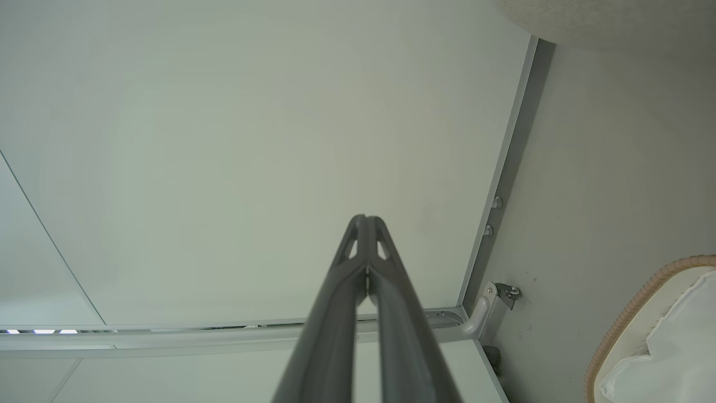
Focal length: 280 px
Q1. How far does the camera sit from the wall at x=224, y=140 (m)? Round it. Return JSON.
A1. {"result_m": 0.60}

Q2. what depth is pixel x=163, y=34 at
I need it in m. Round it. Return JSON.
A2. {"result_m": 0.50}

Q3. Give the depth of pixel x=540, y=317 relative to the camera. I need it in m. Round it. Return JSON.
A3. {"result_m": 0.65}

Q4. Pixel x=139, y=98 closer than pixel x=195, y=359? Return JSON.
A4. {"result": true}

Q5. How far is pixel x=365, y=167 from where the picture was taken (m)? Round it. Return JSON.
A5. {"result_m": 0.67}

Q6. Tell me the distance between the camera and pixel x=55, y=136. I need it in m. Round it. Return JSON.
A6. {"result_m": 0.55}

Q7. Pixel x=505, y=131: less than 0.32 meters from camera? Return JSON.
A7. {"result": false}

Q8. Length of the straight line joining pixel x=365, y=167 and the wall at x=224, y=140 (m)? Round it. Return JSON.
A8. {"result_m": 0.33}

